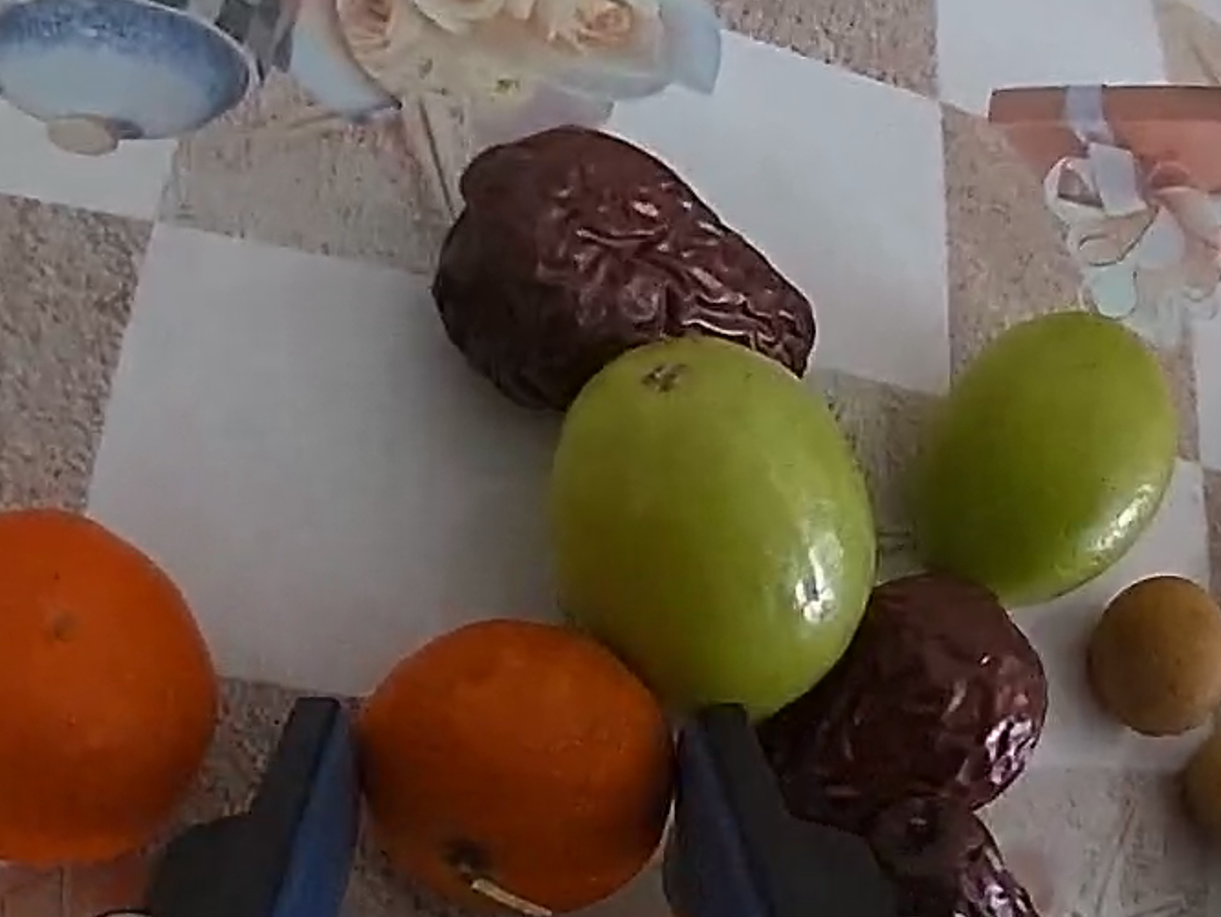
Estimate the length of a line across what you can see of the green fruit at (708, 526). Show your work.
True span: about 3.7 cm
Endpoints: (550, 526), (871, 526)
Apparent span = 871 - 550 = 321 px
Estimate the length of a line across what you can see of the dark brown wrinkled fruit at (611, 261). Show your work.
True span: about 4.2 cm
Endpoints: (432, 289), (744, 241)
Apparent span = sqrt((744 - 432)^2 + (289 - 241)^2) = 316 px
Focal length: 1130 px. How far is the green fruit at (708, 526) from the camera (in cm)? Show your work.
Depth = focal length * true span / apparent span = 1130 * 3.7 / 321 = 13.0 cm
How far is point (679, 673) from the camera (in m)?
0.12
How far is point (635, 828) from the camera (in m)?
0.12
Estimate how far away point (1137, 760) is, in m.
0.17
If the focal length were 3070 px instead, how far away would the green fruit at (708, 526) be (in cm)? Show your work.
Depth = focal length * true span / apparent span = 3070 * 3.7 / 321 = 35.4 cm
